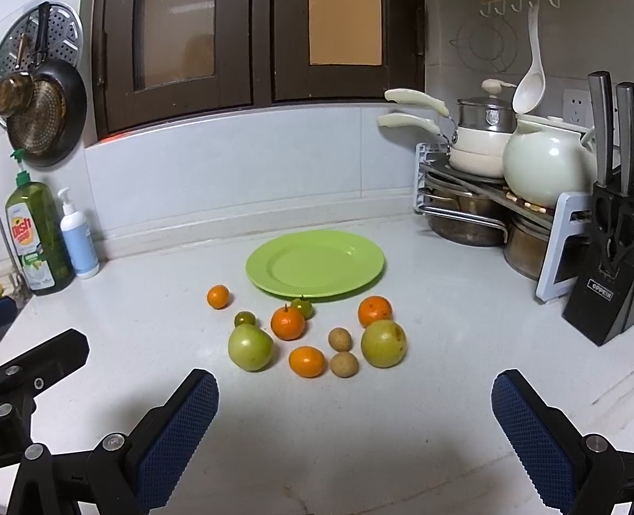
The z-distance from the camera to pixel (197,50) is 58.4 cm.
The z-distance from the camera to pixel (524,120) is 36.4 cm.
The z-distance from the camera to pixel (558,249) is 35.2 cm.
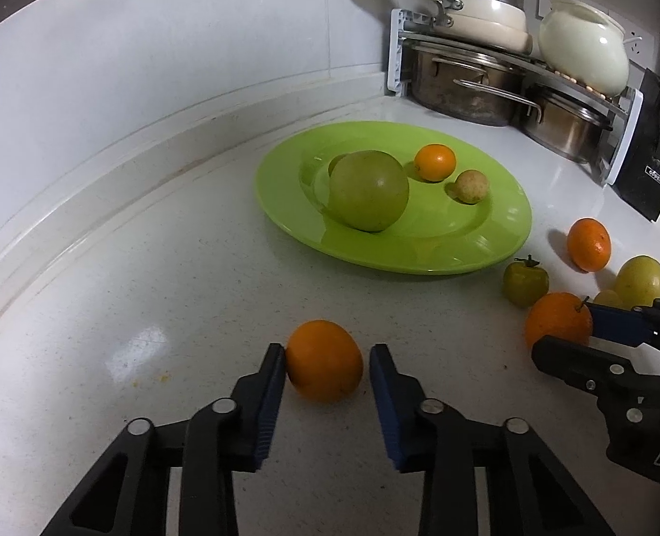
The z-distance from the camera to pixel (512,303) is 15.1 cm.
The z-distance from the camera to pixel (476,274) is 16.7 cm.
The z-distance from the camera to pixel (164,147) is 23.7 cm.
